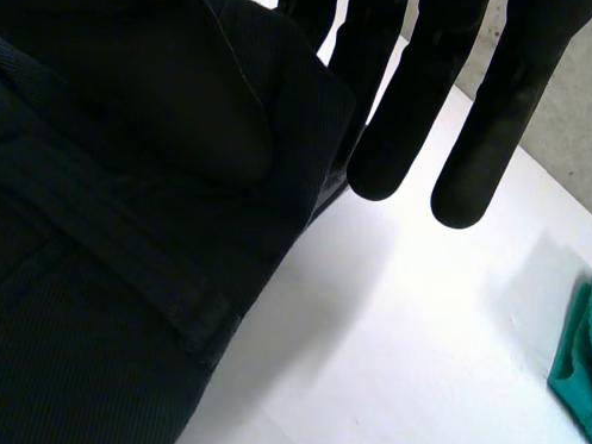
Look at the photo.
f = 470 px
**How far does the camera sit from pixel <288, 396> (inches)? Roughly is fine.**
7

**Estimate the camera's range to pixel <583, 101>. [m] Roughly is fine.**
0.54

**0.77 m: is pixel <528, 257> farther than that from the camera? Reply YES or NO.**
NO.

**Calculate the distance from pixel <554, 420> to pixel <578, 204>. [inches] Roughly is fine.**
16

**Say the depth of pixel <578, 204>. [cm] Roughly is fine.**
57

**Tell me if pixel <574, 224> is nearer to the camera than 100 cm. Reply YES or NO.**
YES.

